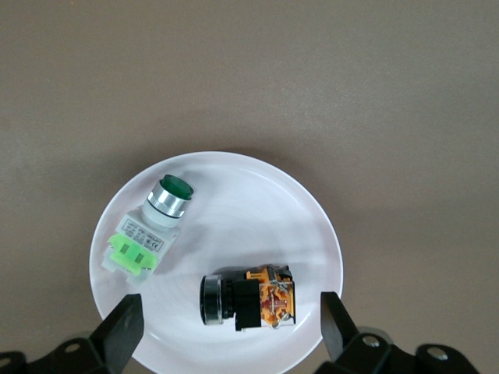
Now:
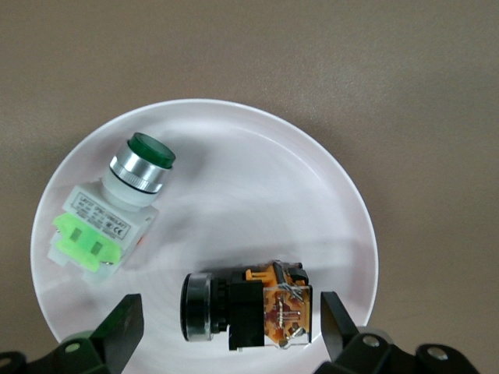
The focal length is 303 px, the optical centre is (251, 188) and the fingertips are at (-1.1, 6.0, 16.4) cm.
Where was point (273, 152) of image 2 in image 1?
[264, 185]
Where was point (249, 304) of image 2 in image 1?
[249, 296]
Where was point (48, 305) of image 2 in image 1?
[100, 300]
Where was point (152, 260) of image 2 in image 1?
[176, 266]
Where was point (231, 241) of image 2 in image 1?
[235, 250]
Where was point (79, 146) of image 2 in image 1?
[127, 185]
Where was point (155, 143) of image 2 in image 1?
[179, 182]
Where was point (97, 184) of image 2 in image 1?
[139, 212]
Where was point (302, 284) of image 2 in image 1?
[288, 281]
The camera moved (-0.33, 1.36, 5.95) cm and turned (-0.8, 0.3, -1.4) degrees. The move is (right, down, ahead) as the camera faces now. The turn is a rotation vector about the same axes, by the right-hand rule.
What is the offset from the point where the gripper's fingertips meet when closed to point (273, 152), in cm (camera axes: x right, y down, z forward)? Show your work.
Match in image 1: (264, 185)
Lens distortion: small
Without the rotation = (264, 185) rotated by (0.8, -0.3, 1.4) degrees = (263, 181)
Parallax in y = 181 - 152 = 29 px
Pixels from centre = 181 - 188 = -7 px
Depth = (focal length * move down - pixels from centre * move ahead) / parallax = (303 * 1.36 - (-7) * 5.95) / 29 = (412.08 - (-41.65)) / 29 = 453.73 / 29 = 15.6 cm
Right of the camera = (x - centre x) * depth / focal length = (273 - 251) * 15.6 / 303 = 1.1 cm
Down from the camera = (y - centre y) * depth / focal length = (152 - 188) * 15.6 / 303 = -1.9 cm
From the fingertips = (right, down, depth) - fingertips = (1.1, -1.9, 15.6) - (-1.1, 6.0, 16.4) = (2.2, -7.9, -0.8) cm
Between the fingers? no
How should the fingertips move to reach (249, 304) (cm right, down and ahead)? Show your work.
Match in image 1: (249, 296)
Lens distortion: small
Without the rotation = (249, 296) rotated by (0.8, -0.3, 1.4) degrees = (245, 291)
Parallax in y = 291 - 304 = -13 px
Pixels from centre = 291 - 188 = 103 px
Depth = (focal length * move down - pixels from centre * move ahead) / parallax = (303 * 1.36 - 103 * 5.95) / (-13) = (412.08 - 612.85) / (-13) = -200.77 / (-13) = 15.4 cm
Right of the camera = (x - centre x) * depth / focal length = (249 - 251) * 15.4 / 303 = -0.1 cm
Down from the camera = (y - centre y) * depth / focal length = (304 - 188) * 15.4 / 303 = 5.9 cm
From the fingertips = (right, down, depth) - fingertips = (-0.1, 5.9, 15.4) - (-1.1, 6.0, 16.4) = (1.0, -0.1, -1.0) cm
Between the fingers? yes
